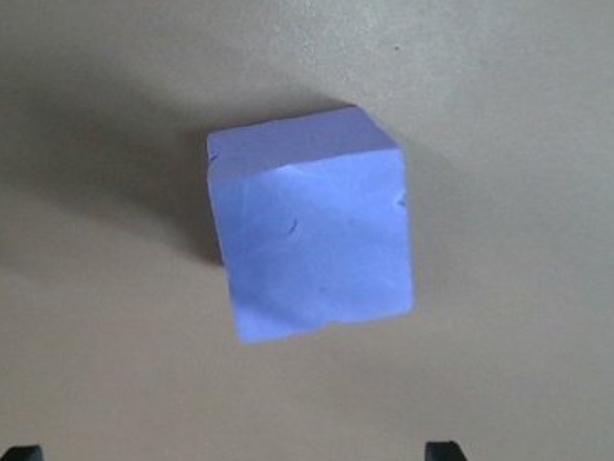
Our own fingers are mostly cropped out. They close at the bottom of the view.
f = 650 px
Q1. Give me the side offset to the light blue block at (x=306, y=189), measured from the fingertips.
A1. 0.020 m right.

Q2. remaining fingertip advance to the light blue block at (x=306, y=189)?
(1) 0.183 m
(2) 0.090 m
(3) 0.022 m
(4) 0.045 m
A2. (4)

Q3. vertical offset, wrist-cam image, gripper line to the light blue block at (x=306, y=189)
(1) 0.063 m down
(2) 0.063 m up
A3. (2)

